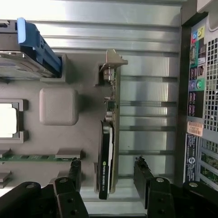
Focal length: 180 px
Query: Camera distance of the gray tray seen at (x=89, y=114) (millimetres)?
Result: The range from the camera to the gray tray seen at (x=89, y=114) is 278 mm.
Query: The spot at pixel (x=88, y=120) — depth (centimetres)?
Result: In this image, the depth of the spot at pixel (x=88, y=120) is roughly 27.8 cm.
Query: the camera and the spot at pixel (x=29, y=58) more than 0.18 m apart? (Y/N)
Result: N
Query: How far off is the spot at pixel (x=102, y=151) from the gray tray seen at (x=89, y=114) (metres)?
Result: Measured in 3D, the distance from the gray tray seen at (x=89, y=114) to the spot at pixel (x=102, y=151) is 0.086 m.
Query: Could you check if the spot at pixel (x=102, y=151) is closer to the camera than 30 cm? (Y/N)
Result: Y
